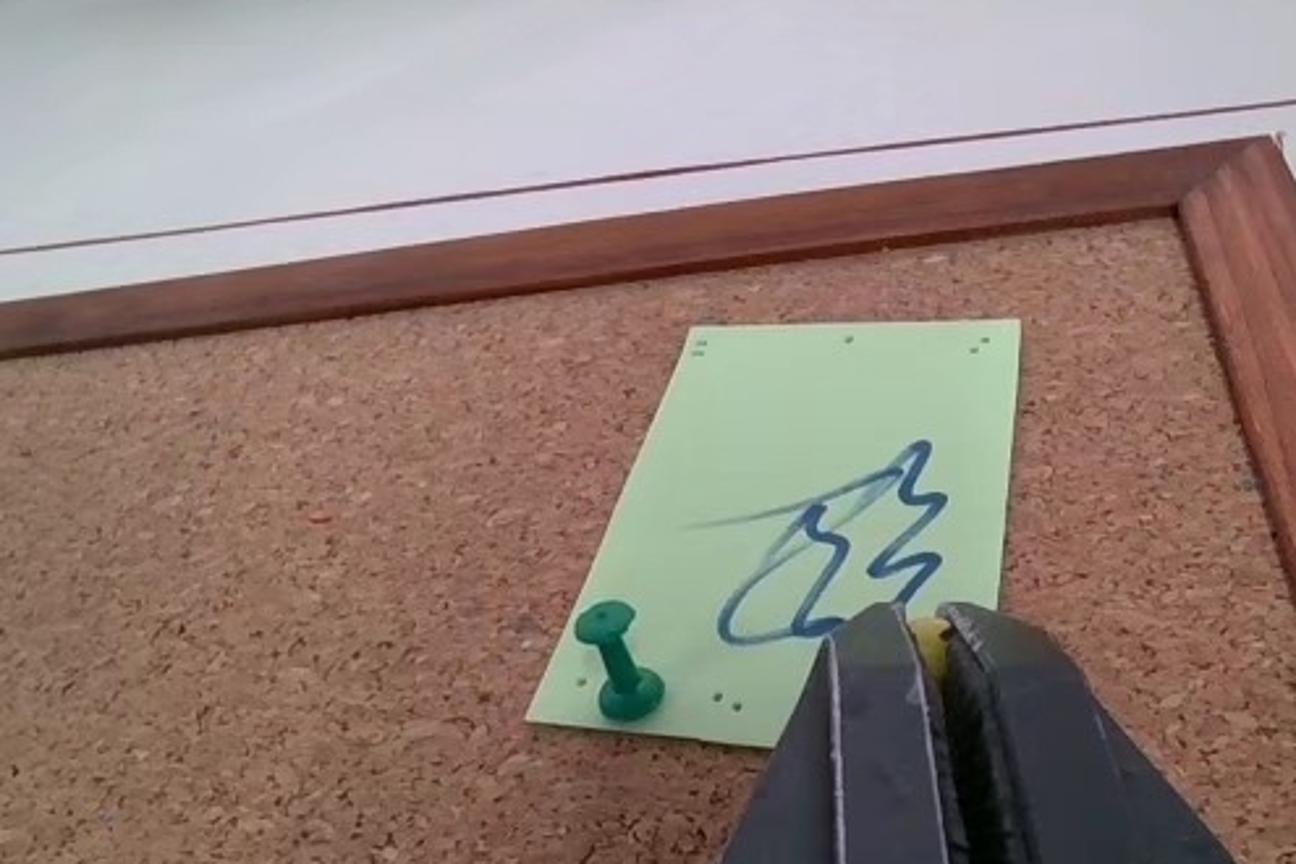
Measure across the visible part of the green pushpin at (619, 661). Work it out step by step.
Actual span ≈ 1.5 cm
Opposite edges: (600, 604), (639, 718)
Span in the image = √((639 - 600)² + (718 - 604)²) = 120 px
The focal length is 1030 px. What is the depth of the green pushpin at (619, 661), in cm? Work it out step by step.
Depth = focal length · actual span / span in the image = 1030 · 1.5 / 120 = 12.9 cm
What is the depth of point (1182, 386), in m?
0.146
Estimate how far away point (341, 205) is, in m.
0.256
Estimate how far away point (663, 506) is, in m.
0.147
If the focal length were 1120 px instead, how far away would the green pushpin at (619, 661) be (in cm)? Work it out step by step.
Depth = focal length · actual span / span in the image = 1120 · 1.5 / 120 = 14.0 cm
